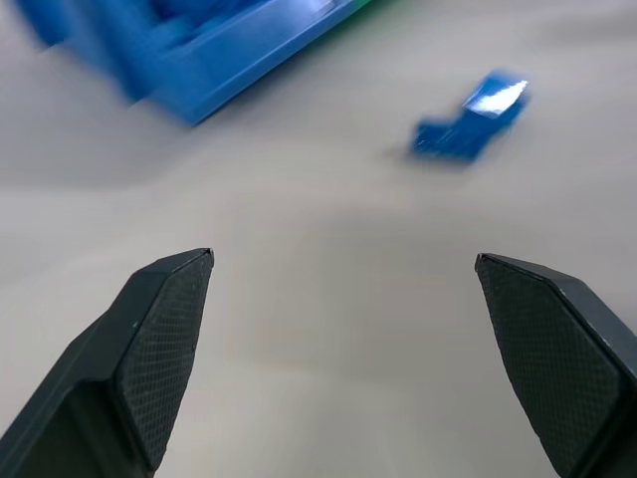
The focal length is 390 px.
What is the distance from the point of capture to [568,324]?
0.217 ft

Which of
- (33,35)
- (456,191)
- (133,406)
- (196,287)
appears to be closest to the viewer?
(133,406)

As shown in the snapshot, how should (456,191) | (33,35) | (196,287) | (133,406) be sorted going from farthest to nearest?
(33,35), (456,191), (196,287), (133,406)

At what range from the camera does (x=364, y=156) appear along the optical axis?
0.610 feet

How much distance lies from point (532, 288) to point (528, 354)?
1.4 centimetres

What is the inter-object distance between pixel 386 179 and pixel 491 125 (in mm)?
54

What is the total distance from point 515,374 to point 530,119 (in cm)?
15.5

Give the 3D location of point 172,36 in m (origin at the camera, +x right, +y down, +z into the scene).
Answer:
(-0.069, -0.097, 0.184)

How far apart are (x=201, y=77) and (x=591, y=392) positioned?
0.181 m

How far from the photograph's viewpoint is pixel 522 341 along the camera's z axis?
80 millimetres

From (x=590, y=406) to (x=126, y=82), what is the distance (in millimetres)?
237

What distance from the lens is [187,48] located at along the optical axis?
0.173 metres

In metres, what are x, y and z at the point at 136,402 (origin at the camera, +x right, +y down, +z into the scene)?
(-0.028, 0.025, 0.061)

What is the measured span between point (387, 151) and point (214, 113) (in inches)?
3.86

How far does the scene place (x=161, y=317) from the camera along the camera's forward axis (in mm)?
69

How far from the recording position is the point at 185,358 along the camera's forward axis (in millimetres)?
82

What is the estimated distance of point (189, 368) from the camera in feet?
0.276

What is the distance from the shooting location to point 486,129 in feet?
0.578

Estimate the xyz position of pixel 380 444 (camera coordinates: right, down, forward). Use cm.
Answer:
(1.5, 4.9, 9.3)

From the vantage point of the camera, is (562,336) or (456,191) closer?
(562,336)

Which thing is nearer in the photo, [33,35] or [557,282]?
[557,282]

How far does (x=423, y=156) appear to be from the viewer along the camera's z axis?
0.183 metres

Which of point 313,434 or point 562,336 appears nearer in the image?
point 562,336
